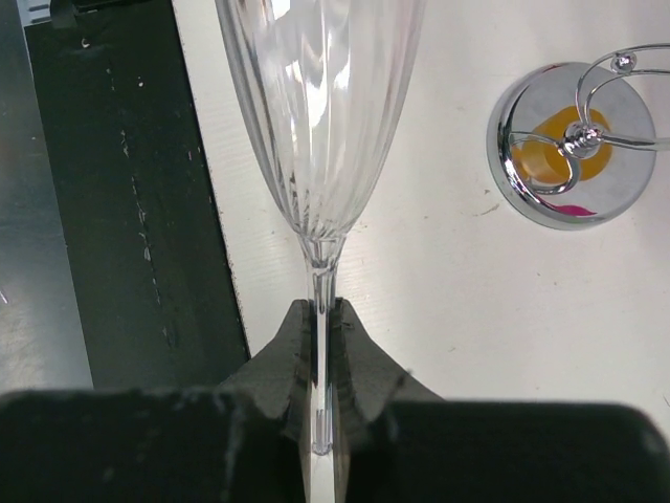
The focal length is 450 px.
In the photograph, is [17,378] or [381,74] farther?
[17,378]

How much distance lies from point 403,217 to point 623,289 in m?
0.21

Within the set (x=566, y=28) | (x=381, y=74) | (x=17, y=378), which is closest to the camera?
(x=381, y=74)

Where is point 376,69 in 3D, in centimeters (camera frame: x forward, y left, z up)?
(9.4, -0.9, 3.8)

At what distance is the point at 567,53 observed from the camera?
41.5 centimetres

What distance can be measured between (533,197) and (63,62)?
1.383 ft

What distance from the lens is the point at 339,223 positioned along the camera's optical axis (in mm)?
106

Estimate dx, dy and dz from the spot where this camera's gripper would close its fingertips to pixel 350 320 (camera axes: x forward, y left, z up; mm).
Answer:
(-24, -8, 0)

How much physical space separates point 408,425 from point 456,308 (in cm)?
37.8

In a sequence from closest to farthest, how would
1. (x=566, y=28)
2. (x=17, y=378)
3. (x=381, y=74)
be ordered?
(x=381, y=74) < (x=17, y=378) < (x=566, y=28)

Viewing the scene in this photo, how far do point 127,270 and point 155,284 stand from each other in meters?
0.03

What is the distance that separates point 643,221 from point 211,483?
0.48 metres

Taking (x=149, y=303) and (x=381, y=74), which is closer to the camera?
(x=381, y=74)

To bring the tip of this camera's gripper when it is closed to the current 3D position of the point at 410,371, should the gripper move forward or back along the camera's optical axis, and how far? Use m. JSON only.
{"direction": "forward", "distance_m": 0.239}

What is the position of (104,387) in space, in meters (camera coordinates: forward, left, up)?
(0.371, 0.193, -0.113)

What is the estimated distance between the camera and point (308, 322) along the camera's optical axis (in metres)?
0.12

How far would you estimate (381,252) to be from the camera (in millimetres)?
393

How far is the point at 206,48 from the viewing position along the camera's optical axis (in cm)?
39.5

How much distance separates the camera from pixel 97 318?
37.5 cm

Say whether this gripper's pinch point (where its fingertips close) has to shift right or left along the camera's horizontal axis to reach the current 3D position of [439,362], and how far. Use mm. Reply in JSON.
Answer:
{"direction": "right", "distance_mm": 93}

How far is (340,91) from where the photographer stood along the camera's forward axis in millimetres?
93

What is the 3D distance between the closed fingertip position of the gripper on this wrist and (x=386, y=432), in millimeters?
116

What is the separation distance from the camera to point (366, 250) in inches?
15.43

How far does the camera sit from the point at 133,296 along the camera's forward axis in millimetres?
378

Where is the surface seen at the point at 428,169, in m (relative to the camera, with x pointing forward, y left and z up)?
(0.400, -0.082, 0.072)

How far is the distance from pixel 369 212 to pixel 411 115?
95 millimetres
